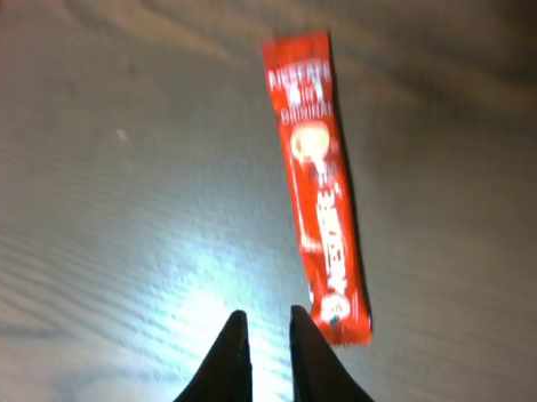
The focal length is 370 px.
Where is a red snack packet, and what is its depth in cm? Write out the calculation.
Pixel: (297, 56)
Endpoints: (294, 38), (340, 343)
Size in pixels = √((340 - 294)² + (343 - 38)²) = 308 px
Actual size ≈ 15.8 cm
Depth = focal length · actual size / size in pixels = 370 · 15.8 / 308 = 19.0 cm
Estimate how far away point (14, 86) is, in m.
0.214
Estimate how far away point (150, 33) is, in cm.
19.7
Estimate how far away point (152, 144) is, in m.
0.204
